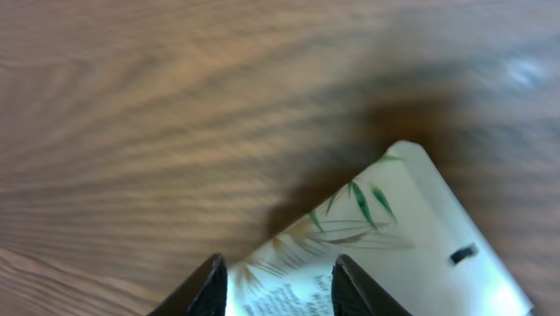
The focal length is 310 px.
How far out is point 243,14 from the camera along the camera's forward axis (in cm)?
12.0

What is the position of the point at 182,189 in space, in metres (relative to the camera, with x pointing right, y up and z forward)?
(-0.045, -0.015, 0.143)

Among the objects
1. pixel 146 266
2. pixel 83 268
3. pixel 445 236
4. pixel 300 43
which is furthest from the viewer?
pixel 83 268

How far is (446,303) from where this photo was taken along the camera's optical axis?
8.6cm

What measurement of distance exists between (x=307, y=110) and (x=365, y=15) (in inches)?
1.46

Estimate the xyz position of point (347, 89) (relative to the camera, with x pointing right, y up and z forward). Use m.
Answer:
(0.024, 0.024, 0.107)

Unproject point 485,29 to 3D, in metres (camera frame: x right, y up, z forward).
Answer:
(0.060, 0.037, 0.089)

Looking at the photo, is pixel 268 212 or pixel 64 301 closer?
pixel 268 212

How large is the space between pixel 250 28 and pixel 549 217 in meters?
0.116

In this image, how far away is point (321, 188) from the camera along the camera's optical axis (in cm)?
11.5

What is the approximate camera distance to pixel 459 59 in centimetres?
9.2

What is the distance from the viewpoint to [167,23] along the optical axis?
136 millimetres

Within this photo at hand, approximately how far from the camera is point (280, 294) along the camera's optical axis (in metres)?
0.103

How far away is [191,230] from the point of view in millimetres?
144

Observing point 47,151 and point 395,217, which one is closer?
point 395,217

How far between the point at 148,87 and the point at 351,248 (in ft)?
0.381

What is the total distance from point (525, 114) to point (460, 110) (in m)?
0.016

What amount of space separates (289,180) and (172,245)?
7.3 centimetres

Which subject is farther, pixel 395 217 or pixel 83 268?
pixel 83 268

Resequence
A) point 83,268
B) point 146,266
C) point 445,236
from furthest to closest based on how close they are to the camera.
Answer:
point 83,268, point 146,266, point 445,236

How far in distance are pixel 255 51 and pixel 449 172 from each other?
0.269 ft

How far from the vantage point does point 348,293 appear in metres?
0.075

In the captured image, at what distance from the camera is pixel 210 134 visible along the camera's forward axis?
13.3cm
